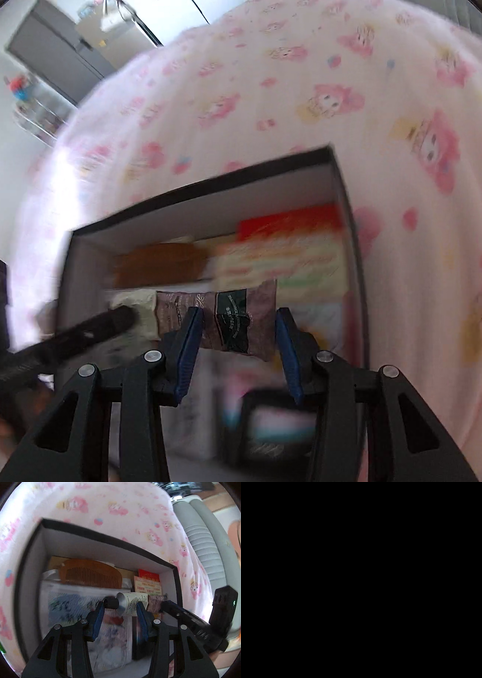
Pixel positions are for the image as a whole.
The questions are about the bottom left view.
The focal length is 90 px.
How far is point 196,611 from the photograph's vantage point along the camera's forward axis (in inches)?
13.03

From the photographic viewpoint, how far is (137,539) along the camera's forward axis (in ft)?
0.897

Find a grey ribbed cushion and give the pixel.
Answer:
(200, 535)

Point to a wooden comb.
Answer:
(90,574)

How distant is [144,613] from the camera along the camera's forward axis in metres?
0.097

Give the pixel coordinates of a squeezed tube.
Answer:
(128,602)

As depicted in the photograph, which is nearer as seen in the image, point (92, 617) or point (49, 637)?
point (49, 637)

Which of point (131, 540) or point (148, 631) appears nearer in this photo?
point (148, 631)

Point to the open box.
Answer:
[105, 536]

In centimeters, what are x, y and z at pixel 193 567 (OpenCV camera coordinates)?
(42.2, -7.8, 40.4)

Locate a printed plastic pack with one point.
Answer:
(84,612)

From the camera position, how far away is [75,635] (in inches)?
2.37

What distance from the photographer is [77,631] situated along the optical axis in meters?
0.065

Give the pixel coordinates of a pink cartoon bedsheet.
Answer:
(105,504)

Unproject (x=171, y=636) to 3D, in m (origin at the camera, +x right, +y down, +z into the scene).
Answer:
(0.047, 0.051, 0.065)

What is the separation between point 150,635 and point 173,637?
0.081ft

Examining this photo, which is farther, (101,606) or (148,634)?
(101,606)

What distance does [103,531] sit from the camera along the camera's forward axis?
21.2 cm

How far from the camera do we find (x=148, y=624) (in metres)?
0.081

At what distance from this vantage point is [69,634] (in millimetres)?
64

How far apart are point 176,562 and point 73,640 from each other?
439mm

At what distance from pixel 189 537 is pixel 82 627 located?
3.445 ft
